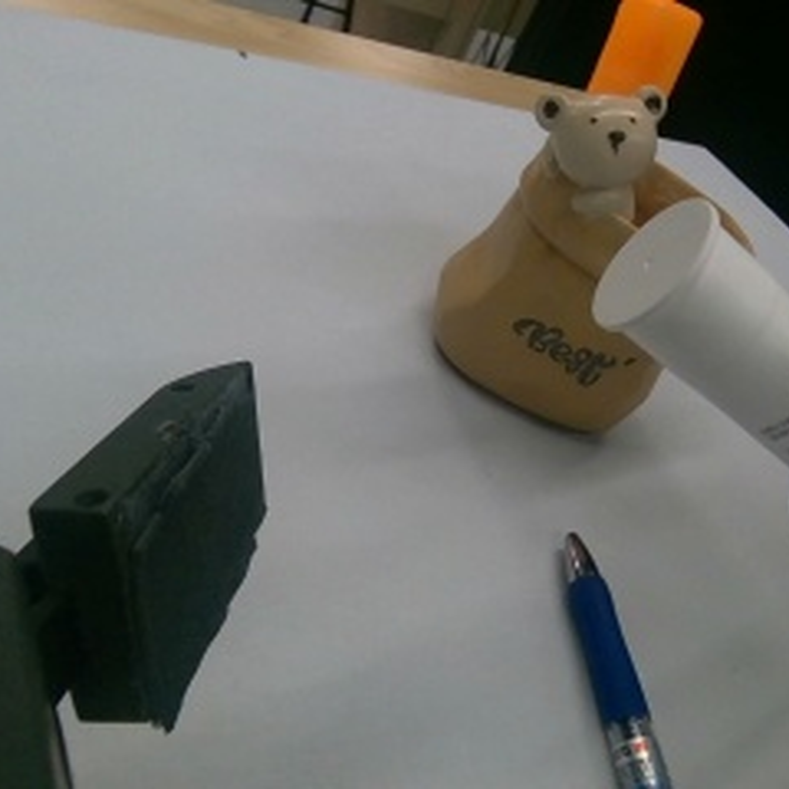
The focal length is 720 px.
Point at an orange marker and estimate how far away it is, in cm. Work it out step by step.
Location: (639, 67)
Edges: (610, 38), (681, 65)
Span in pixels = √((681 - 610)² + (65 - 38)²) = 76 px
Actual span ≈ 2.4 cm
Distance = focal length × actual span / span in pixels = 720 × 2.4 / 76 = 22.7 cm
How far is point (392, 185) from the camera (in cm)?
32.0
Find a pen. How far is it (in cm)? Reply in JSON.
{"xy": [622, 711], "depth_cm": 17.6}
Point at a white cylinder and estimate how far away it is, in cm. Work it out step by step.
Location: (685, 297)
Edges: (689, 383), (768, 277)
Span in pixels = √((768 - 689)² + (383 - 277)²) = 132 px
Actual span ≈ 2.2 cm
Distance = focal length × actual span / span in pixels = 720 × 2.2 / 132 = 12.0 cm
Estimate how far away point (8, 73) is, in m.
0.255
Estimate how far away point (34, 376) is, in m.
0.177
